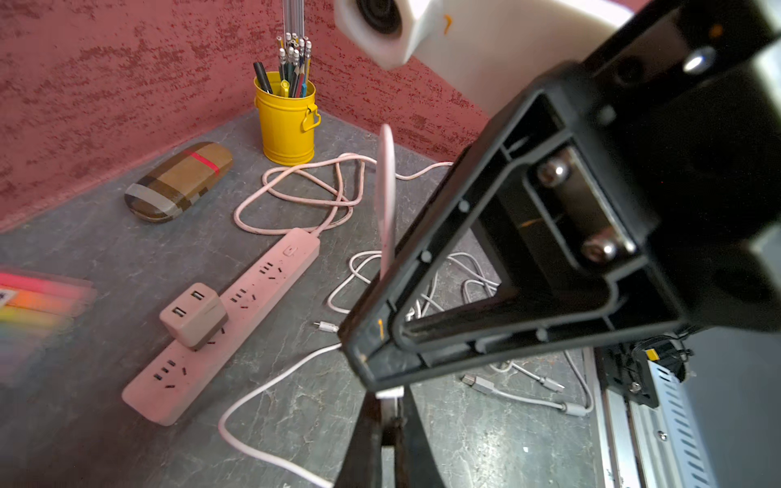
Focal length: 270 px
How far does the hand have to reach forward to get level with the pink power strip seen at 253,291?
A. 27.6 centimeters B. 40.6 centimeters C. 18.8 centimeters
C.
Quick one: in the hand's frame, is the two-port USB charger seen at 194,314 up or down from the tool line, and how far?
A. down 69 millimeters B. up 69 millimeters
A.
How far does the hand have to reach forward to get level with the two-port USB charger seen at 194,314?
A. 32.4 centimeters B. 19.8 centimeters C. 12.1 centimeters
C.
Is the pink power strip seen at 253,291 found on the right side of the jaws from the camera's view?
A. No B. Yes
A.
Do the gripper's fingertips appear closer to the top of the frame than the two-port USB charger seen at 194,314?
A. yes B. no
B.
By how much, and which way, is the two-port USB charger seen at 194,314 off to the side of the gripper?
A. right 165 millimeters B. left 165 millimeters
B.
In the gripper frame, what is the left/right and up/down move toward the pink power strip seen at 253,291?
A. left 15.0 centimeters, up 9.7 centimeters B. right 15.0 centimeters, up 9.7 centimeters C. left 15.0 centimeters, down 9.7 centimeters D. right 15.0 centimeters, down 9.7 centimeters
C.
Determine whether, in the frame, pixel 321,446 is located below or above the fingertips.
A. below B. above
A.
